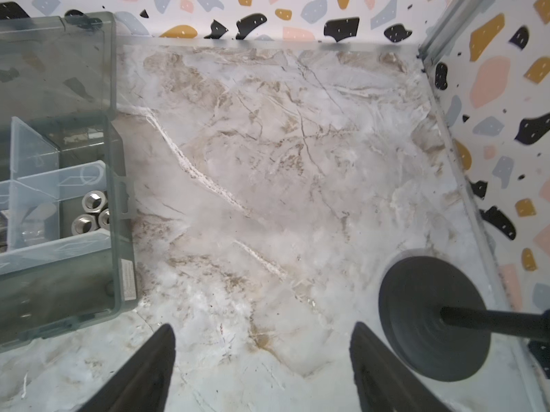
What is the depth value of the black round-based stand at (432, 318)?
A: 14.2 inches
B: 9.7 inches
B: 9.7 inches
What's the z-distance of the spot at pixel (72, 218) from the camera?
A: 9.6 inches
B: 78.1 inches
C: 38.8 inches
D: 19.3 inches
A: 9.6 inches
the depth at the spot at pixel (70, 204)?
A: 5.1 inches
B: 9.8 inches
B: 9.8 inches
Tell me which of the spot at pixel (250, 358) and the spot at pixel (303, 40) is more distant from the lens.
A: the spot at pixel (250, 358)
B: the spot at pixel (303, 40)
B: the spot at pixel (303, 40)
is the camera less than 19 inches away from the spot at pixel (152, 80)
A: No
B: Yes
B: Yes
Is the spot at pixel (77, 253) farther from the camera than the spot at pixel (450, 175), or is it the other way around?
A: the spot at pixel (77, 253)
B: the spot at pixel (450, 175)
B: the spot at pixel (450, 175)
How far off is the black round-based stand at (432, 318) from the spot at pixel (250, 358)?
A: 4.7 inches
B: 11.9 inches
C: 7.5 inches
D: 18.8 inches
C: 7.5 inches
